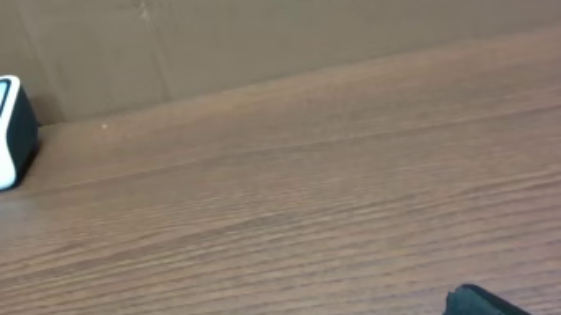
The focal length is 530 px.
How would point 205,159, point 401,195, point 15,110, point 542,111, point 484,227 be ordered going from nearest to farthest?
point 484,227
point 401,195
point 542,111
point 205,159
point 15,110

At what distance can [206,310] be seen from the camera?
1.126 feet

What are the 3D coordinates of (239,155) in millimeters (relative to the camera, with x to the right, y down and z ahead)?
(-39, -2, 495)

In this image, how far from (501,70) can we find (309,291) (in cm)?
31.2

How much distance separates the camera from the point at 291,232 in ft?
1.291

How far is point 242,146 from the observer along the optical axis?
1.671 feet

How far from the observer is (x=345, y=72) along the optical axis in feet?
1.969

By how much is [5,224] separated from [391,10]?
0.454 metres

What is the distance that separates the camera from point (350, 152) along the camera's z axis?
465 millimetres

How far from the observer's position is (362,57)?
616 mm

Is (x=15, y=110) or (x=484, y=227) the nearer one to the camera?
(x=484, y=227)

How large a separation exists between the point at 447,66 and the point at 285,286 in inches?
12.67

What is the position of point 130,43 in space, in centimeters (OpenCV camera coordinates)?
(-17.8, -13.5, 60.2)

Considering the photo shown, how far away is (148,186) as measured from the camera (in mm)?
482

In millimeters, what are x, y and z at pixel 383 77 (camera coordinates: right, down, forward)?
(105, -84, 573)

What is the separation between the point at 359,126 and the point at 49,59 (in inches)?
15.03

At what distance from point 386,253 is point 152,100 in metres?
0.386

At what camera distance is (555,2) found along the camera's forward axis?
0.586 m

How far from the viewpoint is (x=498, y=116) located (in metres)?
0.468

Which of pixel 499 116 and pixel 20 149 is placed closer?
pixel 499 116

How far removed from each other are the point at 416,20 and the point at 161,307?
412mm

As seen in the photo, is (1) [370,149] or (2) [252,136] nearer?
(1) [370,149]

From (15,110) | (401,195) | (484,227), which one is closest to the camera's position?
(484,227)
